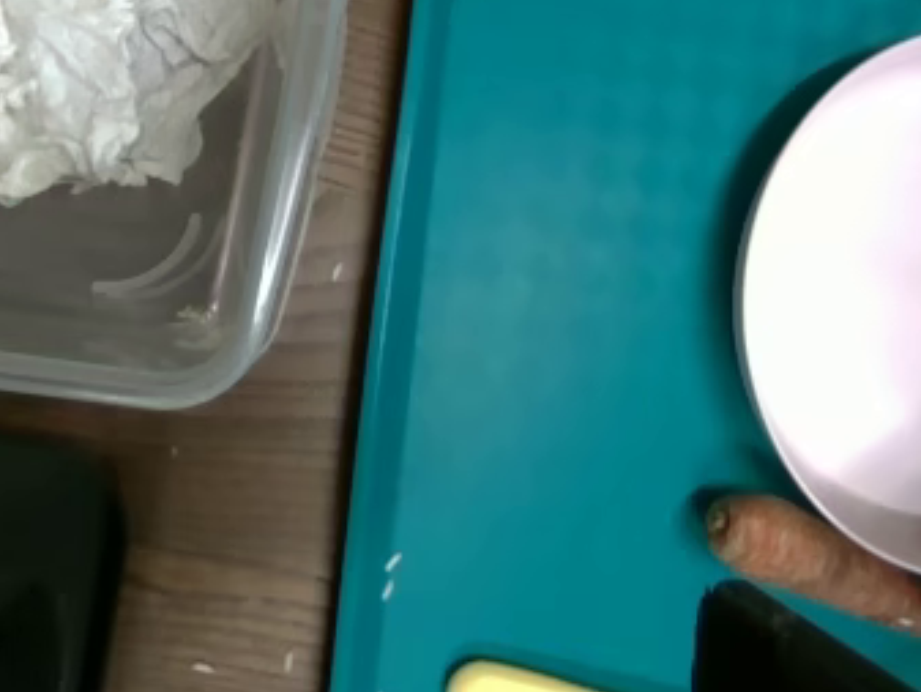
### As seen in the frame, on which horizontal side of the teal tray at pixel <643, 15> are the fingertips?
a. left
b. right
a. left

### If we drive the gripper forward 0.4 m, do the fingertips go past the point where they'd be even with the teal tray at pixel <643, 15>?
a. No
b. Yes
b. Yes

